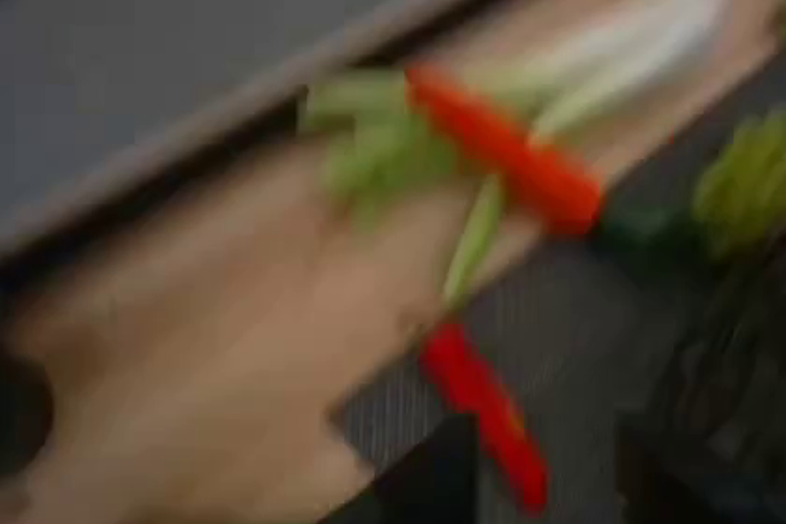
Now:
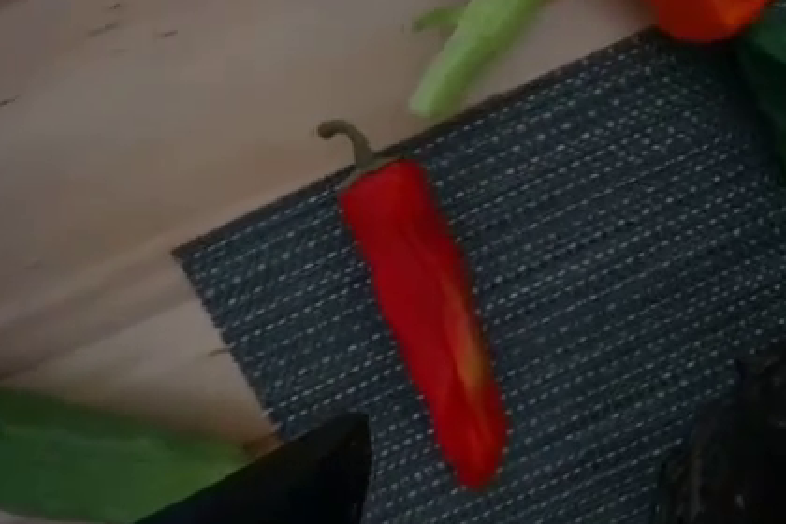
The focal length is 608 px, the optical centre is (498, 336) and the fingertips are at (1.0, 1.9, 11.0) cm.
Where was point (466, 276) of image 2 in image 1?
[500, 377]
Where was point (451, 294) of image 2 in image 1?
[497, 386]
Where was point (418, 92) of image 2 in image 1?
[447, 284]
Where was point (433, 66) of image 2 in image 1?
[450, 271]
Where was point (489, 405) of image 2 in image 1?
[534, 448]
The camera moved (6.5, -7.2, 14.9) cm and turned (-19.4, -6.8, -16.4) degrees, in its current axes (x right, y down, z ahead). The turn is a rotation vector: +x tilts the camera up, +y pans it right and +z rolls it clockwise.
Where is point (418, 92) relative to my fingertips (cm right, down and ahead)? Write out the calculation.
Match in image 1: (447, 284)
Lens distortion: small
Corrected for the turn = (447, 284) rotated by (19.4, 6.8, 16.4) degrees = (567, 61)
Parallax in x = 567 - 418 = 149 px
Pixels from centre = 567 - 498 = 69 px
Depth = (focal length * move right - pixels from centre * move ahead) / parallax = (608 * 6.5 - 69 * 14.9) / 149 = (3952 - 1028.1) / 149 = 2923.9 / 149 = 19.6 cm
Right of the camera = (x - centre x) * depth / focal length = (418 - 498) * 19.6 / 608 = -2.6 cm
Down from the camera = (y - centre y) * depth / focal length = (92 - 336) * 19.6 / 608 = -7.9 cm
From the fingertips = (right, down, depth) - fingertips = (-2.6, -7.9, 19.6) - (1.0, 1.9, 11.0) = (-3.6, -9.8, 8.6) cm
Between the fingers? no
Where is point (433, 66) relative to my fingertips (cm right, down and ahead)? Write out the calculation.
Match in image 1: (450, 271)
Lens distortion: small
Corrected for the turn = (450, 271) rotated by (19.4, 6.8, 16.4) degrees = (575, 47)
Parallax in x = 575 - 433 = 142 px
Pixels from centre = 575 - 498 = 77 px
Depth = (focal length * move right - pixels from centre * move ahead) / parallax = (608 * 6.5 - 77 * 14.9) / 142 = (3952 - 1147.3) / 142 = 2804.7 / 142 = 19.8 cm
Right of the camera = (x - centre x) * depth / focal length = (433 - 498) * 19.8 / 608 = -2.1 cm
Down from the camera = (y - centre y) * depth / focal length = (66 - 336) * 19.8 / 608 = -8.8 cm
From the fingertips = (right, down, depth) - fingertips = (-2.1, -8.8, 19.8) - (1.0, 1.9, 11.0) = (-3.1, -10.7, 8.8) cm
Between the fingers? no
